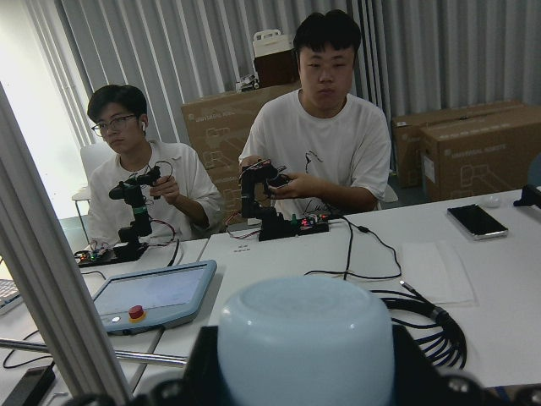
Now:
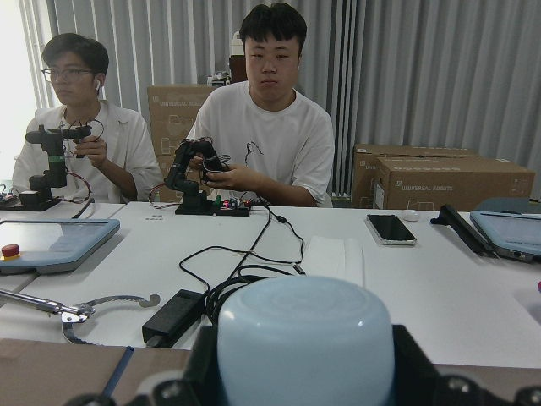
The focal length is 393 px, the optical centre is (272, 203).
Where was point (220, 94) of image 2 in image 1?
[271, 108]
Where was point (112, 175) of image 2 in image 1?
[184, 207]
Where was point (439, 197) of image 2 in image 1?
[494, 158]
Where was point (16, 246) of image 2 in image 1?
[140, 307]
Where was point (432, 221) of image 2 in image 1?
[515, 203]
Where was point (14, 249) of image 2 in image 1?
[139, 310]
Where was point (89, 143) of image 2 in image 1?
[163, 184]
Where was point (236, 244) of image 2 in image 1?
[330, 264]
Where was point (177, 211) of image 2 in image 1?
[260, 239]
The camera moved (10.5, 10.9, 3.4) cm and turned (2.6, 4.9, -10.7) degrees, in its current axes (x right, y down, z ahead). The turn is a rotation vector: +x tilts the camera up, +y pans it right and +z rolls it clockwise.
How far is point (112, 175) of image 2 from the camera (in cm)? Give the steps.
In image 1: (184, 207)
Lens distortion: small
Corrected for the turn = (184, 207) rotated by (-2.6, -4.9, 10.7) degrees = (147, 205)
Parallax in x = 147 − 112 = 35 px
Pixels from centre = 147 − 272 = -125 px
Depth = (focal length × move right − pixels from centre × move ahead) ÷ parallax = (393 × 10.5 − (-125) × 3.4) ÷ 35 = (4126.5 − (-425)) ÷ 35 = 4551.5 ÷ 35 = 130.0 cm
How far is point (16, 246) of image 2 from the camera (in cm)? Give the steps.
In image 1: (140, 307)
Lens distortion: small
Corrected for the turn = (140, 307) rotated by (-2.6, -4.9, 10.7) degrees = (80, 299)
Parallax in x = 80 − 16 = 64 px
Pixels from centre = 80 − 272 = -192 px
Depth = (focal length × move right − pixels from centre × move ahead) ÷ parallax = (393 × 10.5 − (-192) × 3.4) ÷ 64 = (4126.5 − (-652.8)) ÷ 64 = 4779.3 ÷ 64 = 74.7 cm
